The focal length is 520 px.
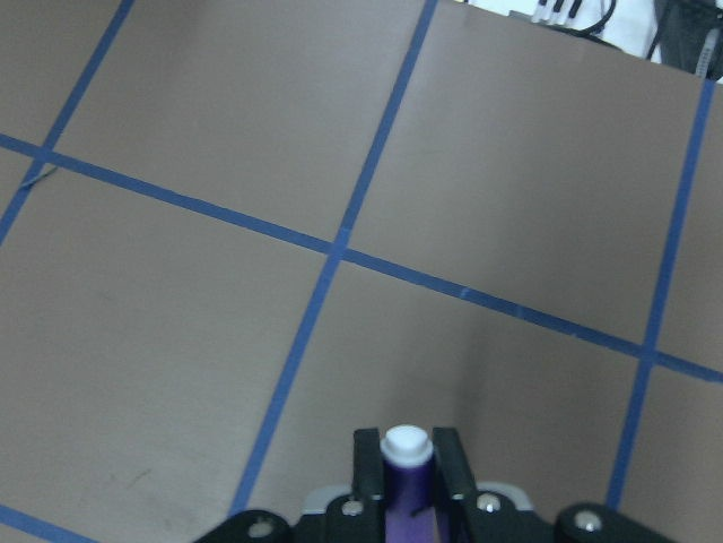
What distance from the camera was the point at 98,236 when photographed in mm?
389

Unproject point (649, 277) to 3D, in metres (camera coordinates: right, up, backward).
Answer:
(0.213, -0.003, -0.393)

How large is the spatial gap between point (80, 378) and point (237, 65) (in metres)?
0.27

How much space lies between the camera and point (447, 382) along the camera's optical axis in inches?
14.57

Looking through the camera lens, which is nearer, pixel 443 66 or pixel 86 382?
pixel 86 382

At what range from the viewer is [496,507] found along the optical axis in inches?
4.40

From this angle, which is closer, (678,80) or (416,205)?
(416,205)

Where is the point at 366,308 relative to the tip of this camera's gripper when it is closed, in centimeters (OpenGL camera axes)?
(-1.1, 3.2, -22.1)

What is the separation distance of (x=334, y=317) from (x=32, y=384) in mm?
215

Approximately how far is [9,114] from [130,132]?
0.320 feet

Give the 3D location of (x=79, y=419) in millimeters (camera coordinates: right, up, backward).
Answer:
(-195, -99, -358)

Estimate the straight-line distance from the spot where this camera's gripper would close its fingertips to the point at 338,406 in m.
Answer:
0.21

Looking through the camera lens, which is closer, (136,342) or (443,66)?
(136,342)

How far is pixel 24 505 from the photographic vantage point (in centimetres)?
34.4

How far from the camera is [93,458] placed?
352 mm

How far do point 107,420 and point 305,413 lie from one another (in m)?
0.14

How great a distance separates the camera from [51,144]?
15.98 inches

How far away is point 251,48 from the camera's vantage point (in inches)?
16.96

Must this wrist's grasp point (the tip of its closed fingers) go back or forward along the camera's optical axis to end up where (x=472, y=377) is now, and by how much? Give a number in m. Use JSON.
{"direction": "forward", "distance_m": 0.211}

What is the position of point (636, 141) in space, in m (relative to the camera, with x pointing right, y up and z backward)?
(0.218, 0.105, -0.419)

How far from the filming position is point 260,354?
1.219 feet

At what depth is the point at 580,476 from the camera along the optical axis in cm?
35.7

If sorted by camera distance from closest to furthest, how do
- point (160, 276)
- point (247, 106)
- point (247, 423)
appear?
point (247, 423) → point (160, 276) → point (247, 106)

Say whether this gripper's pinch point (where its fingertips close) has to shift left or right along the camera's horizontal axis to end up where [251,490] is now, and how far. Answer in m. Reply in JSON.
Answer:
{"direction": "left", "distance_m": 0.088}

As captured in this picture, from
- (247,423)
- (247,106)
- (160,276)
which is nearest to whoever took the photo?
(247,423)

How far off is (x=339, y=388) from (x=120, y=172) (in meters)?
0.23

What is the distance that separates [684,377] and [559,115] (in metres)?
0.22
